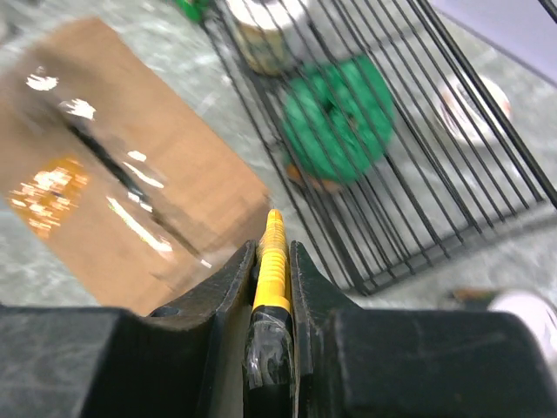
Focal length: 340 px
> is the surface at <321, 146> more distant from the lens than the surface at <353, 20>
nope
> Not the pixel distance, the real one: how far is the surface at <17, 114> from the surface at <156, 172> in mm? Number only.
130
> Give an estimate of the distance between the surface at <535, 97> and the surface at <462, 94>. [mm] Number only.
135
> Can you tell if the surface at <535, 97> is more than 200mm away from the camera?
yep
